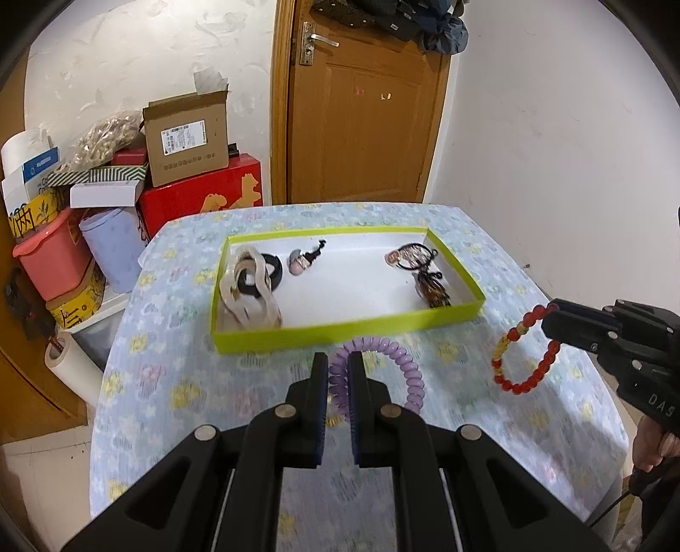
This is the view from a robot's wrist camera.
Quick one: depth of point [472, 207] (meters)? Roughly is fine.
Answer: That's 1.27 meters.
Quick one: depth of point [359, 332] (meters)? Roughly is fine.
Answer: About 0.24 meters from the camera.
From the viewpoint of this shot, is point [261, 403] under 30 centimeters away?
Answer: Yes.
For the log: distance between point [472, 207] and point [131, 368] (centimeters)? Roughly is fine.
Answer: Around 154 centimeters, point to point.
